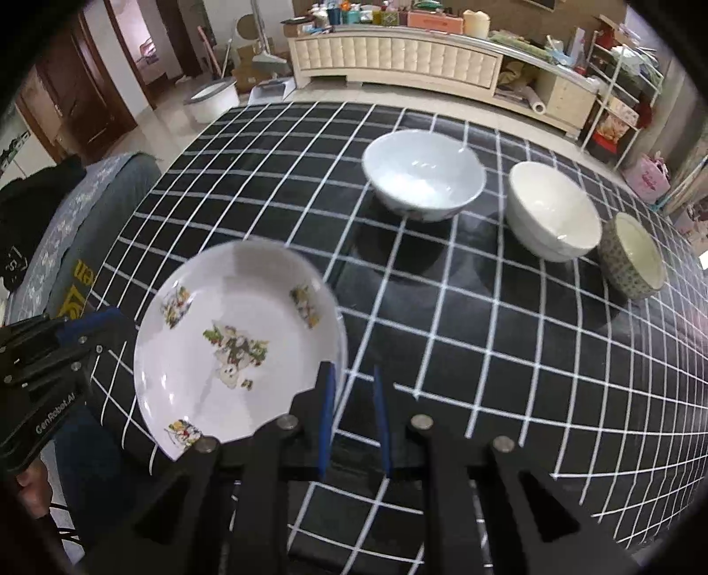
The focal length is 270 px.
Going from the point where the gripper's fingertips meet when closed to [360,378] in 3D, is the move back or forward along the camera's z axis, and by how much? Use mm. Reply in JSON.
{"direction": "forward", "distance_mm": 76}

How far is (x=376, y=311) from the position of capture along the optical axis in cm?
22.6

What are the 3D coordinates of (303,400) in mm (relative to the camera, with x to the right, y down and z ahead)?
(-17, 34, 87)

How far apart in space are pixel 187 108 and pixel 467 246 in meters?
1.788

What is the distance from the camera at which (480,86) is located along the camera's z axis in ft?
3.305

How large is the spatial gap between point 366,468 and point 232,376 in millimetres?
124

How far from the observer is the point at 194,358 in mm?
197

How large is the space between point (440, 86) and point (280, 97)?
3.045 ft

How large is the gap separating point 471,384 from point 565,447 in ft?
0.399

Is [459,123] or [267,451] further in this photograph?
[459,123]

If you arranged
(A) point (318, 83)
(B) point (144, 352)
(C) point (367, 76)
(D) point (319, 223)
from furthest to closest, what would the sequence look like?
(A) point (318, 83) → (C) point (367, 76) → (D) point (319, 223) → (B) point (144, 352)

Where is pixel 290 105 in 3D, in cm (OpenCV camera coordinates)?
(-11.7, -35.5, 39.0)

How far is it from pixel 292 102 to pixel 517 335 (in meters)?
0.510

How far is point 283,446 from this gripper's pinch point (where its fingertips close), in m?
0.067

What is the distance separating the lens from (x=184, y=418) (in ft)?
0.561

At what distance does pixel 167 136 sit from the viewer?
141.0 cm

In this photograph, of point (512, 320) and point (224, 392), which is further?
point (512, 320)

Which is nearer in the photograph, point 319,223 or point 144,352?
point 144,352

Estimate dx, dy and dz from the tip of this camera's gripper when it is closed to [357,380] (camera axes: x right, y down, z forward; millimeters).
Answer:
(1, 26, 75)

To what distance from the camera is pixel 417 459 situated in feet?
0.206

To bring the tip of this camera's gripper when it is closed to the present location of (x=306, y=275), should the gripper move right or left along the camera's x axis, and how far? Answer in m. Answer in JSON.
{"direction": "left", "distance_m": 0.035}

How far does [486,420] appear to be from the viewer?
183mm

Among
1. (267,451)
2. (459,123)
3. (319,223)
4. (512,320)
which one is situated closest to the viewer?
(267,451)

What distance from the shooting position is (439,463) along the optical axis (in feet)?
0.183

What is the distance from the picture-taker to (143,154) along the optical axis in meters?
0.474

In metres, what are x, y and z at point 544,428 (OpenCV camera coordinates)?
(0.164, 0.111, 0.172)

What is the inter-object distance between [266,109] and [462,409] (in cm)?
54.6
